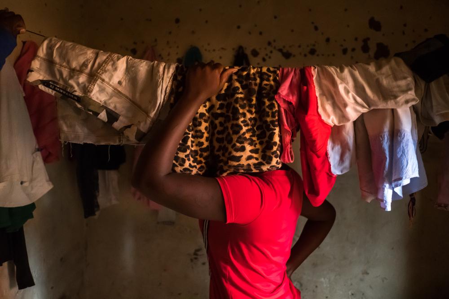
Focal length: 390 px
Q: How far away does the pink hanging cloth near (310, 131) sit from the point where this was shot, in m?
A: Looking through the camera, the pink hanging cloth near (310, 131) is about 1.115 metres away.
Q: Check whether the distance from the camera to the leopard print garment near (232, 126) exceeds 0.5 metres. (Y/N)
A: Y.
Q: Range to the point at (332, 84), in m?
A: The picture puts the point at (332, 84) at a depth of 1.137 metres.
Q: How far off is the point at (107, 58) from whoever took this picture, in m?
A: The point at (107, 58) has a depth from the camera of 1.141 metres.
Q: How much distance separates the camera from the point at (84, 67), in m?
A: From the lens, the point at (84, 67) is about 1.139 metres away.
Q: please estimate depth for the point at (5, 246)
Give it in m.
A: The distance between the lens and the point at (5, 246) is 1.439 metres.
Q: What's the straight distance from the leopard print garment near (232, 126) over to the pink hanging cloth near (310, 131), in m?
A: The segment joining the leopard print garment near (232, 126) and the pink hanging cloth near (310, 131) has a length of 0.227 metres.
